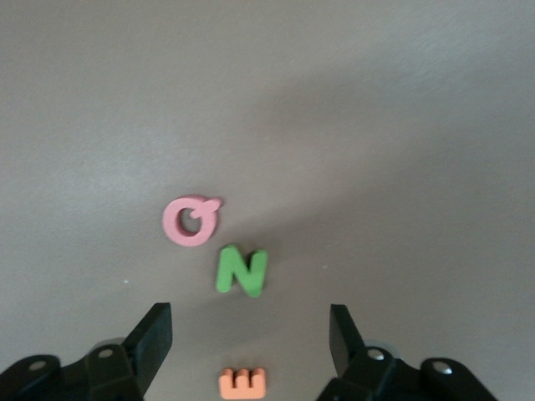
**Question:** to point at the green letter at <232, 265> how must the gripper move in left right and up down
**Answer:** left by 1.4 centimetres, up by 1.8 centimetres

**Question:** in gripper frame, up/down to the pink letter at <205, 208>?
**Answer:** up by 5.6 centimetres

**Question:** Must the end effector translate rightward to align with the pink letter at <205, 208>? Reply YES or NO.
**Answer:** NO

